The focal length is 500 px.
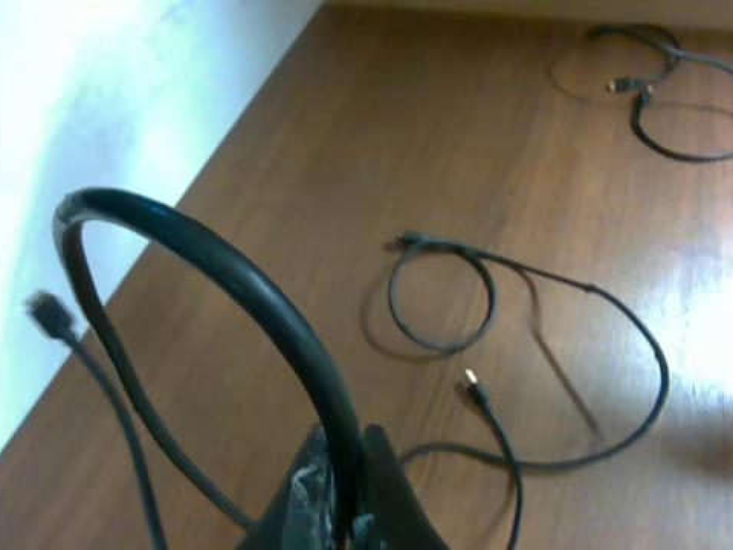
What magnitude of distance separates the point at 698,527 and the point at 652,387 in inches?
4.61

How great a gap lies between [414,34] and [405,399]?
622mm

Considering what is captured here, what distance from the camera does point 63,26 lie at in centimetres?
46.2

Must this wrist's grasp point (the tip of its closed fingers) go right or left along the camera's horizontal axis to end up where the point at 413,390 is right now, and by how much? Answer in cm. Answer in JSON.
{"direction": "right", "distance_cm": 4.8}

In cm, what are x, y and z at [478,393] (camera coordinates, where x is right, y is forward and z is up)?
(10.6, 47.4, -11.3)

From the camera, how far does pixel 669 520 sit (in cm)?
40.1

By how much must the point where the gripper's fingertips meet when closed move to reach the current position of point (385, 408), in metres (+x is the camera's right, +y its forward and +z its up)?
(0.021, 0.384, -0.095)

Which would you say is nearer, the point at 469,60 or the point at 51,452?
the point at 51,452

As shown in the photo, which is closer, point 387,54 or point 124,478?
point 124,478

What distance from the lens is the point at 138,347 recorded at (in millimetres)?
550

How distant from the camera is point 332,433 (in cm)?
8.3

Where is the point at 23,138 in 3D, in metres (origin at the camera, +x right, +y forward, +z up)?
(-0.319, 0.451, 0.127)

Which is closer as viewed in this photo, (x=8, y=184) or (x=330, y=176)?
(x=8, y=184)

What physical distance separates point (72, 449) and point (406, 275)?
1.286ft

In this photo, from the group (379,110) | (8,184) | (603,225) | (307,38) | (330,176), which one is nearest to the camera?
(8,184)

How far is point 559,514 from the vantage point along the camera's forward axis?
0.41m

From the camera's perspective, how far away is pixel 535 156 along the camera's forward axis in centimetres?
63.6

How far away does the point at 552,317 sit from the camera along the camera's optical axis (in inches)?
20.11

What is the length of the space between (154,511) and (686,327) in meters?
0.54

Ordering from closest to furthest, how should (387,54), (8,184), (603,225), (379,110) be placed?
(8,184) < (603,225) < (379,110) < (387,54)

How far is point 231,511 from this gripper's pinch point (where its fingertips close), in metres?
0.40

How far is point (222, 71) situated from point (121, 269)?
31.1cm

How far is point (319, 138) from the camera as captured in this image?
70.5cm

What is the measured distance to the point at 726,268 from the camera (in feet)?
1.70

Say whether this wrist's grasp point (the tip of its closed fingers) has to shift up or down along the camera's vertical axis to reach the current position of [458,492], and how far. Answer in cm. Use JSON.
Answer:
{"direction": "down", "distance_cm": 15.5}

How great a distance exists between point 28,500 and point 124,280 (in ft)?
0.83

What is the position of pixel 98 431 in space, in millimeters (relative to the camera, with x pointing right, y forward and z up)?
(-276, 501, -161)
